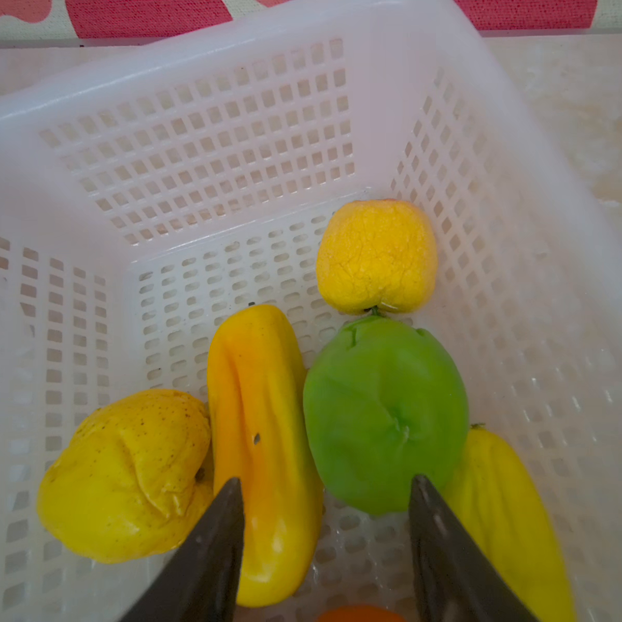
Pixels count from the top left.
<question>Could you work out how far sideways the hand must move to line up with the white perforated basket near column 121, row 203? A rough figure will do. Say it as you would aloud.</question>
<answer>left by one hundred twenty-five millimetres</answer>
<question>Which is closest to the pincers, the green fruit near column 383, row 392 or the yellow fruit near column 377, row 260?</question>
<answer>the green fruit</answer>
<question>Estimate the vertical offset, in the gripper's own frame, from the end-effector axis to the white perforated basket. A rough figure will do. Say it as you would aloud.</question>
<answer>up by thirty-eight millimetres</answer>
